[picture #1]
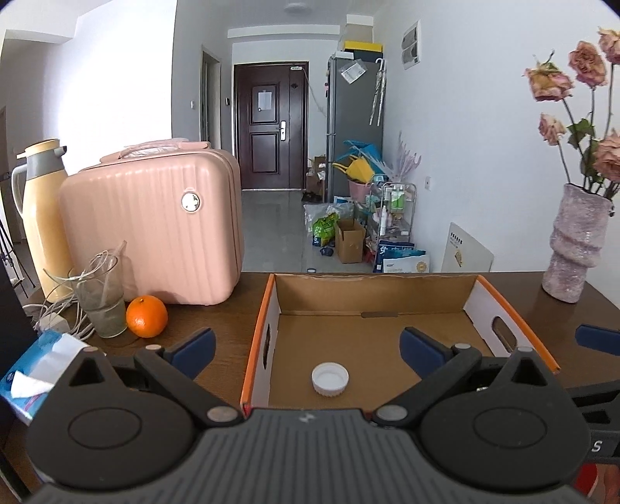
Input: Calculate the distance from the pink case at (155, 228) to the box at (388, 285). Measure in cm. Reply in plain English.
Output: The Euclidean distance from the pink case at (155, 228) to the box at (388, 285) measures 34.7 centimeters.
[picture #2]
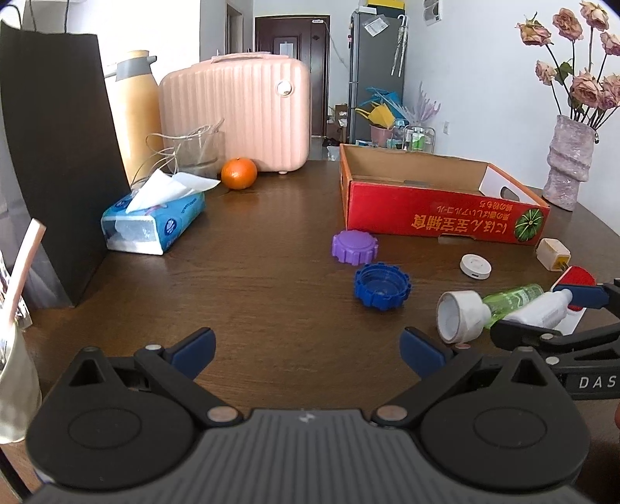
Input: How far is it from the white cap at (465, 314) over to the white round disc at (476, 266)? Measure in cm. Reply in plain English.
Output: The white round disc at (476, 266) lies at a distance from the white cap at (465, 314) of about 13.7 centimeters.
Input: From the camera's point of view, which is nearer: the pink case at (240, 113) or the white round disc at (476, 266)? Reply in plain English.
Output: Out of the pink case at (240, 113) and the white round disc at (476, 266), closest to the camera is the white round disc.
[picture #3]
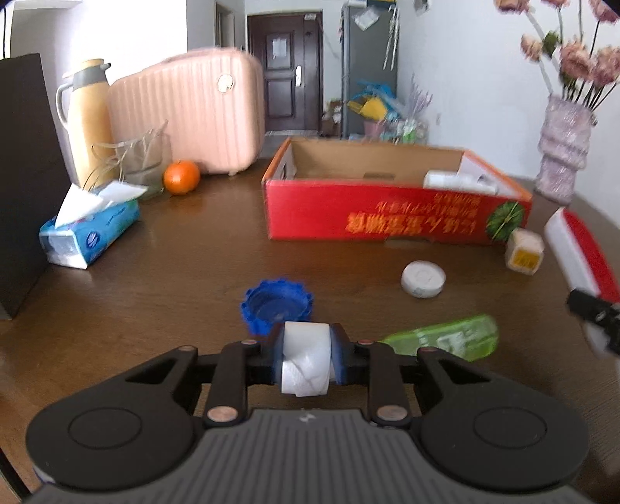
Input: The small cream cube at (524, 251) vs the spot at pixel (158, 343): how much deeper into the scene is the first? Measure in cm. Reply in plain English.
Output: Measured from the camera, the small cream cube at (524, 251) sits behind the spot at pixel (158, 343) by 5.4 centimeters.
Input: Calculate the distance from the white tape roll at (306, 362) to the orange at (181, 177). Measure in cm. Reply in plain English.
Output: Measured point to point, the white tape roll at (306, 362) and the orange at (181, 177) are 41.6 centimeters apart.
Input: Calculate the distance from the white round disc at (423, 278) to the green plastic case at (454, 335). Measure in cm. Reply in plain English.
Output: As the crow flies, the white round disc at (423, 278) to the green plastic case at (454, 335) is 9.2 centimeters.
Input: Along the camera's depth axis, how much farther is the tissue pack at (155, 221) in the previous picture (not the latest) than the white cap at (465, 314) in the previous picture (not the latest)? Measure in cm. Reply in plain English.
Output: The front-to-back separation from the white cap at (465, 314) in the previous picture (not the latest) back to the tissue pack at (155, 221) in the previous picture (not the latest) is 10.3 centimeters.
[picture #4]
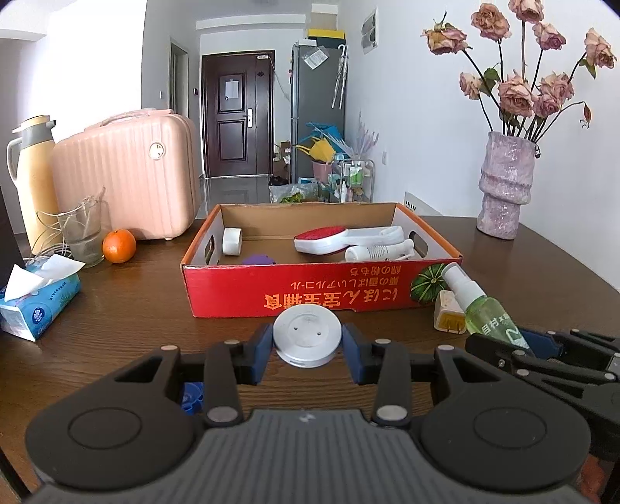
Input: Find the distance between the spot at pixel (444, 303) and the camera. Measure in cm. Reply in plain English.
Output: From where the picture was taken, the spot at pixel (444, 303) is about 30.5 centimeters away.
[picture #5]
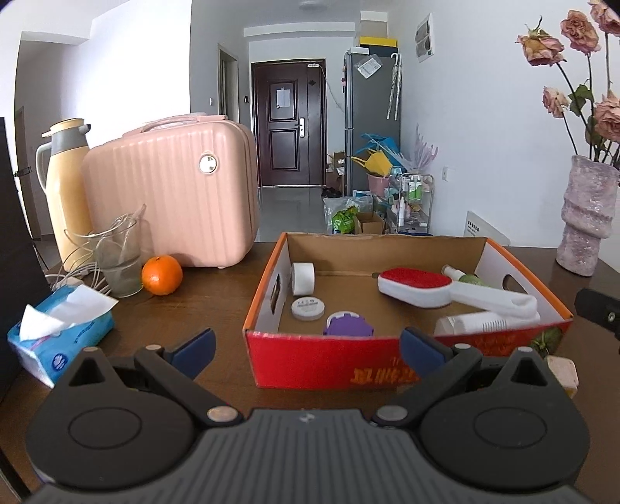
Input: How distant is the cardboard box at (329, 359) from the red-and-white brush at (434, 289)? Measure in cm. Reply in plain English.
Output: The estimated distance from the cardboard box at (329, 359) to the red-and-white brush at (434, 289) is 14.2 centimeters.
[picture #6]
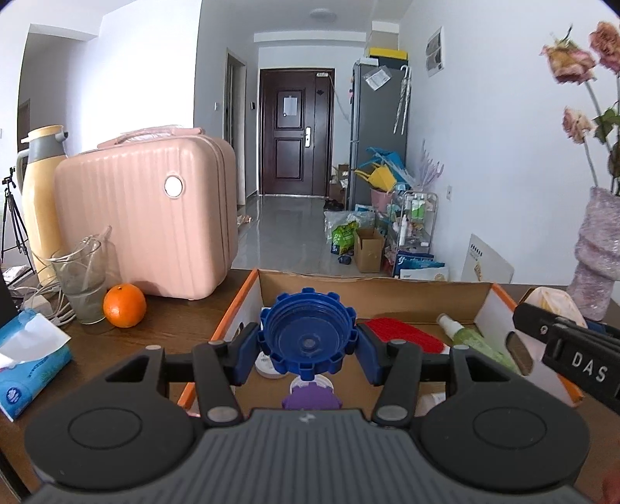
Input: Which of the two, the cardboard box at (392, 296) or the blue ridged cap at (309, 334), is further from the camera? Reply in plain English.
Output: Depth comparison of the cardboard box at (392, 296) and the blue ridged cap at (309, 334): the farther is the cardboard box.
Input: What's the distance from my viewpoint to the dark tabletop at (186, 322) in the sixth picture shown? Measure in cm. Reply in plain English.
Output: The camera sees the dark tabletop at (186, 322) in the sixth picture shown at a depth of 36.5 centimeters.
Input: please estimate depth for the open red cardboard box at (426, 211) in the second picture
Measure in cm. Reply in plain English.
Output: Relative to the camera, the open red cardboard box at (426, 211) in the second picture sits at a depth of 35.1 centimeters.
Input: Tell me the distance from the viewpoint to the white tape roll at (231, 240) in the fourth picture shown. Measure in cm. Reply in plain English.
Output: The photo places the white tape roll at (231, 240) in the fourth picture shown at a depth of 43.7 centimeters.
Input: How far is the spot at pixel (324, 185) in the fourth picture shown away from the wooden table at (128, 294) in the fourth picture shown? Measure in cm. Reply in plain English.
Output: Going straight from the spot at pixel (324, 185) in the fourth picture shown to the wooden table at (128, 294) in the fourth picture shown covers 236.1 centimeters.
